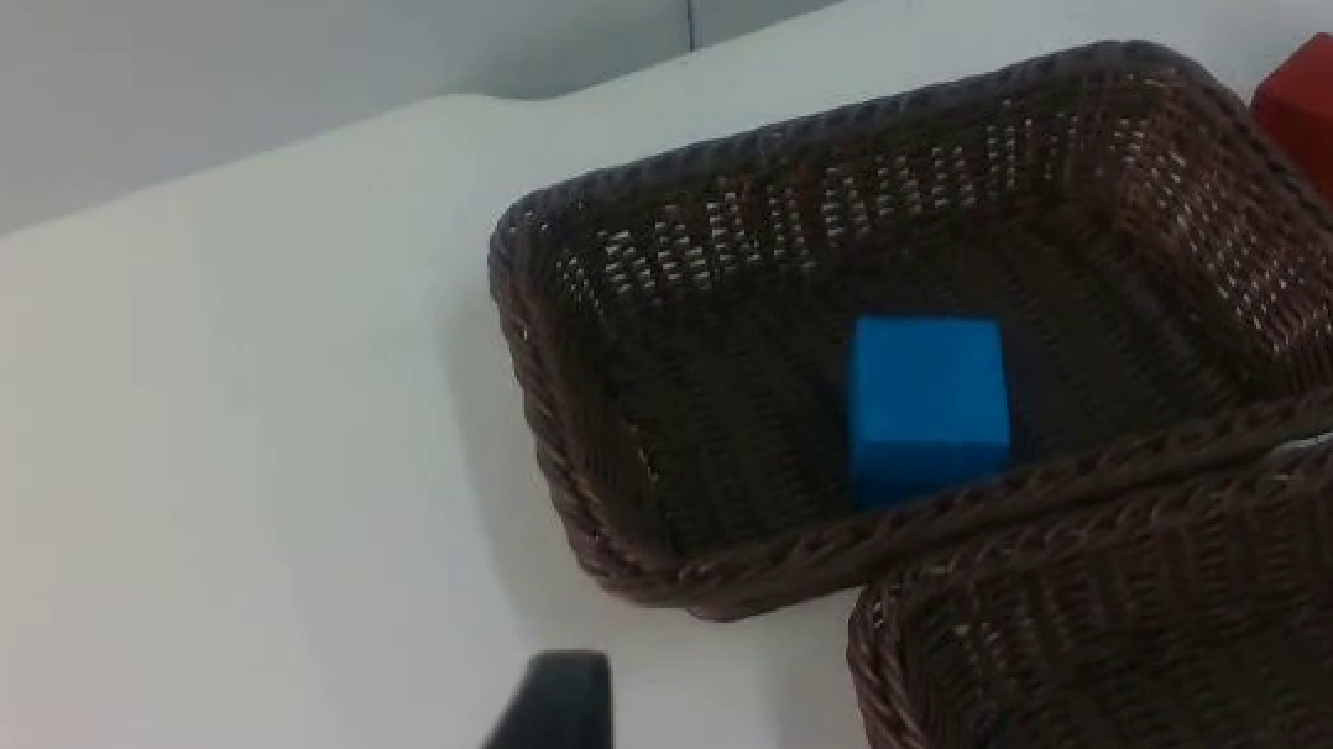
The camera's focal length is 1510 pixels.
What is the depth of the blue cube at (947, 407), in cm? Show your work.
Physical size: about 5.2 cm
Opposite edges: (849, 412), (1007, 405)
Size in pixels = sqrt((1007 - 849)^2 + (412 - 405)^2) = 158 px
Distance from the camera = focal length * physical size / size in pixels = 1510 * 5.2 / 158 = 49.7 cm
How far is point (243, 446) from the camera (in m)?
0.60
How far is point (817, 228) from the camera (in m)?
0.61
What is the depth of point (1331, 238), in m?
0.54
